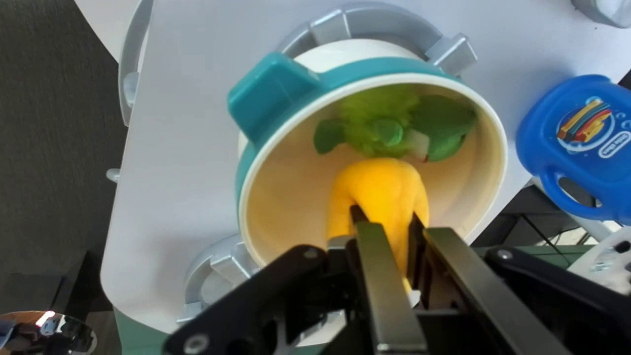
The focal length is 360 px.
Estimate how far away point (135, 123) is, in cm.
20.3
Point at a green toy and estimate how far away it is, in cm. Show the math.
Position in the image: (395, 122)
Endpoints: (335, 117), (473, 125)
Apparent span = √((473 - 335)² + (125 - 117)²) = 138 px
True span ≈ 5.8 cm
Distance = focal length · true span / apparent span = 360 · 5.8 / 138 = 15.1 cm
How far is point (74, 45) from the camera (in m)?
1.177
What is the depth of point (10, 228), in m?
1.539
